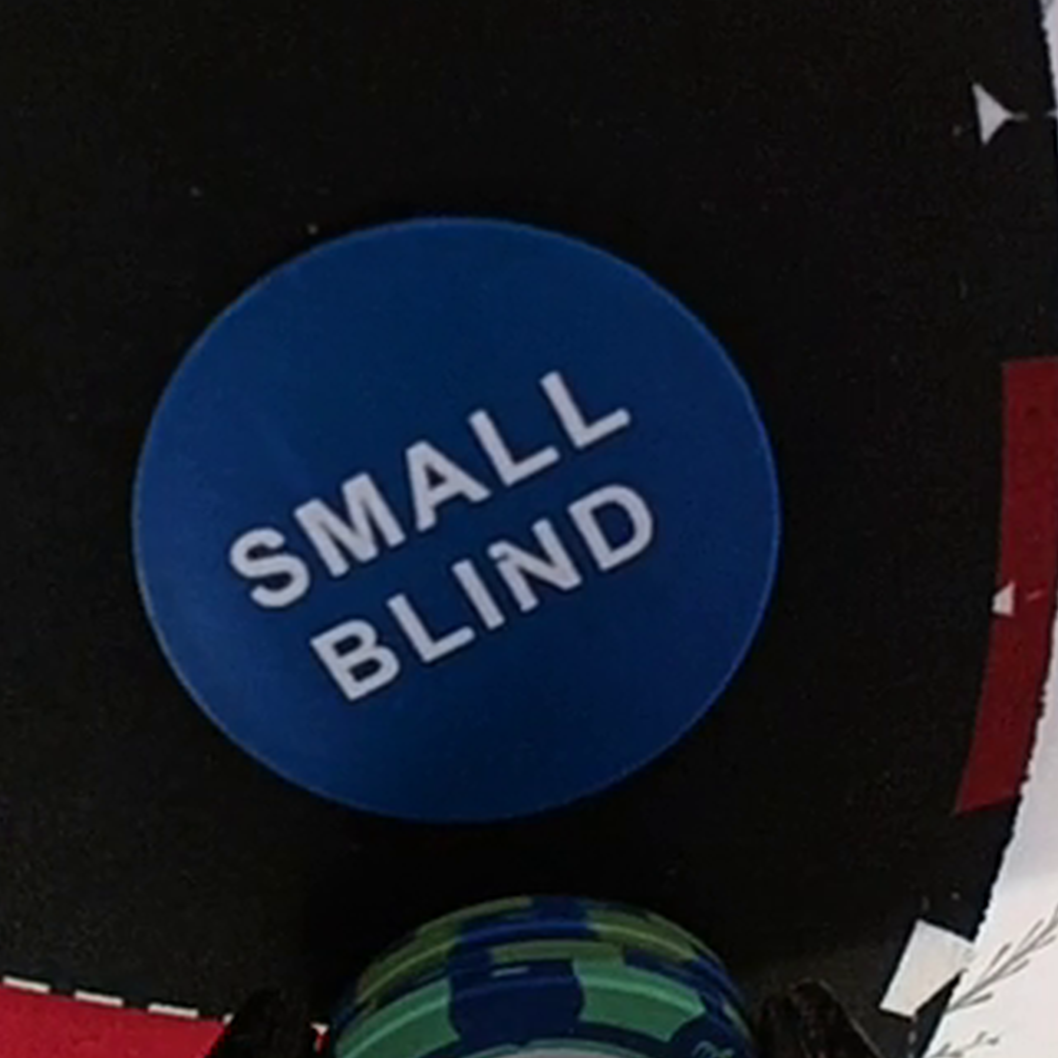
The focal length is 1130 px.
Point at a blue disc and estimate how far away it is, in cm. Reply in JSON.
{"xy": [459, 492], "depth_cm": 8.1}
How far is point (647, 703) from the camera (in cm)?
8.8
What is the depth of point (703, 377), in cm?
8.0
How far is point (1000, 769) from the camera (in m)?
0.099
